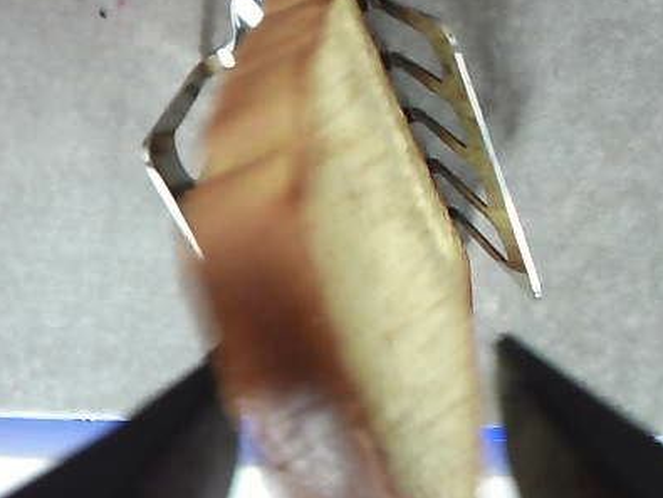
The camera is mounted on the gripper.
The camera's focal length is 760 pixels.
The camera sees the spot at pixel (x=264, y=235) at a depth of 76 millimetres.
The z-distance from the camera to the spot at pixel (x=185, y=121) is 236 millimetres.
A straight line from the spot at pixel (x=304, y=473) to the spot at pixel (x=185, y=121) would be 169 millimetres long.
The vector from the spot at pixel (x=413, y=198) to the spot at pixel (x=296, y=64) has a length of 32 millimetres.
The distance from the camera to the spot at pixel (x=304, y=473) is 85 millimetres.
